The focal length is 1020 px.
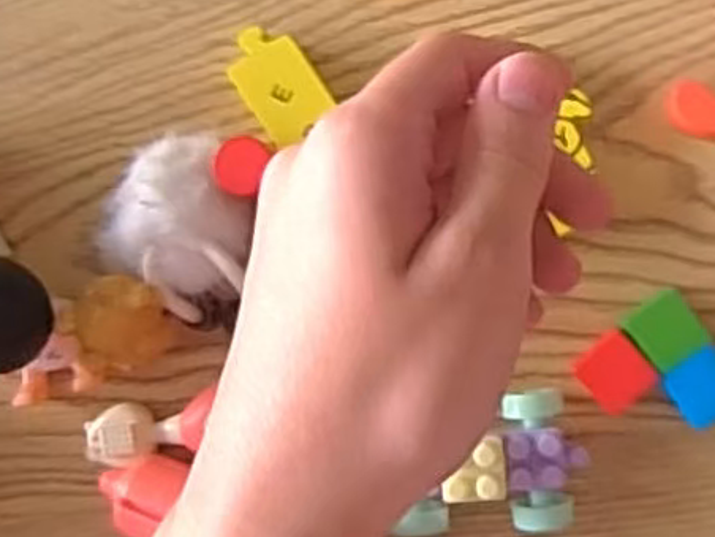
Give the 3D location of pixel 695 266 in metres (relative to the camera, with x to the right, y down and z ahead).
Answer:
(0.112, -0.001, 0.335)

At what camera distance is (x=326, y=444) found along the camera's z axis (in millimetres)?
205

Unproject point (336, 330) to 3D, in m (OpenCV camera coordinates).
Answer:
(-0.004, 0.012, 0.207)

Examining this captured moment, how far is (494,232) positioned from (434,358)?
0.029 metres

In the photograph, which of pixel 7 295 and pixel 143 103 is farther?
pixel 143 103

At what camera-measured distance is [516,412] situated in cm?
33.2

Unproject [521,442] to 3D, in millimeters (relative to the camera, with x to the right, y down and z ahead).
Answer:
(52, 55, 323)

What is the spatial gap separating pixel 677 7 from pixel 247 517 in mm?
231

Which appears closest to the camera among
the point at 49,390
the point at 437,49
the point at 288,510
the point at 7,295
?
the point at 288,510

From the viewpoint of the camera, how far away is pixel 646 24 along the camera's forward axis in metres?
0.340

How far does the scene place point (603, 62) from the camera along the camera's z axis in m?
0.341

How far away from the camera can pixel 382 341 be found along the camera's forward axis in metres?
0.205

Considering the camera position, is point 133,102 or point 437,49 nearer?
point 437,49

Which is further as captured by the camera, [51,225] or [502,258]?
[51,225]

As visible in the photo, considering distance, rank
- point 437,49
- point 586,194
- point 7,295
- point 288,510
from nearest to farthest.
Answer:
1. point 288,510
2. point 437,49
3. point 586,194
4. point 7,295

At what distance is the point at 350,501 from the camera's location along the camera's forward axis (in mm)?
204

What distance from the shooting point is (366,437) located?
0.669 feet

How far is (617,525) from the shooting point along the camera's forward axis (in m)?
0.338

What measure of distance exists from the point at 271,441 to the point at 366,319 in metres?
0.031

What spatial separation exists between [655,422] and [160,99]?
205 millimetres

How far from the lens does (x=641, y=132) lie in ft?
1.112

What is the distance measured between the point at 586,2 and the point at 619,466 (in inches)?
6.15

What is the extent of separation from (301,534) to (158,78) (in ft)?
0.705
